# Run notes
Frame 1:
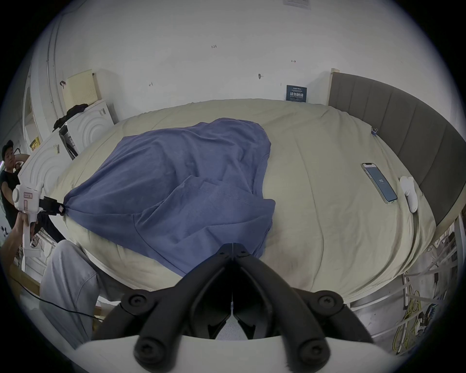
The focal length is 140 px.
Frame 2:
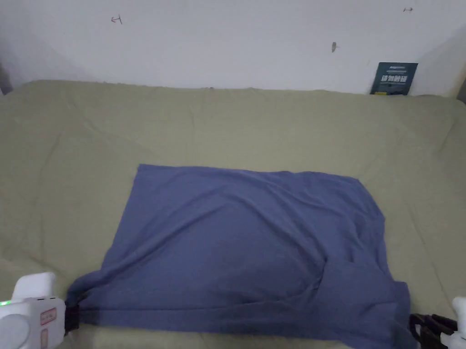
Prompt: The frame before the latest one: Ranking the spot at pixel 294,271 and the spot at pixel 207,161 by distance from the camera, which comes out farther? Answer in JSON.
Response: {"result": "spot at pixel 207,161"}

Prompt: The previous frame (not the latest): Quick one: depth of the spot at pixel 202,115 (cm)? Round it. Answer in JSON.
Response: {"result_cm": 61}

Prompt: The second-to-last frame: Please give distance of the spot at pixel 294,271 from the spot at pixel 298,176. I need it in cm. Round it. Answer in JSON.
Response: {"result_cm": 19}

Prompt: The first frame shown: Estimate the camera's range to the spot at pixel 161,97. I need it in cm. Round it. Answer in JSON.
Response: {"result_cm": 101}

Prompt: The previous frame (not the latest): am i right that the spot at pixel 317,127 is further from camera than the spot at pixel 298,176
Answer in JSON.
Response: {"result": true}

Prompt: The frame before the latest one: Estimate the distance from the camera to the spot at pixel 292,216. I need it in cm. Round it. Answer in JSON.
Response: {"result_cm": 21}

